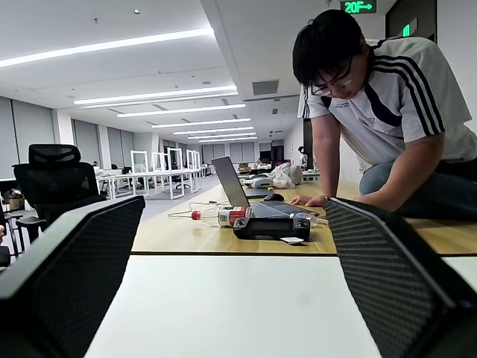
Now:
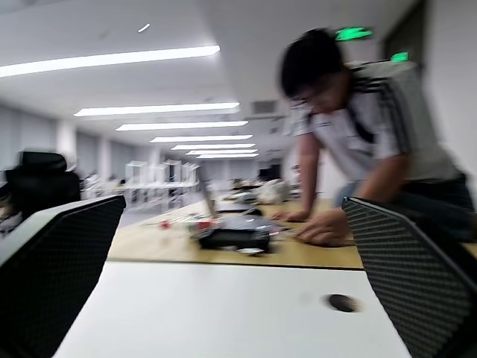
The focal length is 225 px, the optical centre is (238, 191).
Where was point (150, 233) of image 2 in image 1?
[179, 223]
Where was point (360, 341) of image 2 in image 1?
hidden
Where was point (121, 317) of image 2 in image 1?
[196, 314]
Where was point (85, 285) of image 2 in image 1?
on the gripper
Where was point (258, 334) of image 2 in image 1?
[338, 326]
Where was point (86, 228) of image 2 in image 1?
on the gripper
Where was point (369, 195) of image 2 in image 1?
[400, 178]
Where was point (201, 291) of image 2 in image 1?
[261, 284]
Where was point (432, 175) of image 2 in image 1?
[457, 154]
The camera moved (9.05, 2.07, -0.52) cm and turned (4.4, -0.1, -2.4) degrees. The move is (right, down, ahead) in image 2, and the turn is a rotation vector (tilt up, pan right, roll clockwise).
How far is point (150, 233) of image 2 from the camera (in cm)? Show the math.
Match in image 1: (179, 223)
Lens distortion: small
With the camera's turn undone = (179, 223) rotated by (-4.4, 0.1, 2.4) degrees = (177, 238)
Shift in x = 177 - 150 = 27 px
Pixels from centre = 177 - 238 = -61 px
Depth = (focal length * move right - pixels from centre * move ahead) / shift = (225 * 9.05 - (-61) * (-0.52)) / 27 = (2036.25 - 31.72) / 27 = 2004.53 / 27 = 74.2 cm
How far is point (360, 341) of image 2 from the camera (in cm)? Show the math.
Match in image 1: hidden, so can't triangulate
Estimated depth: about 25.0 cm
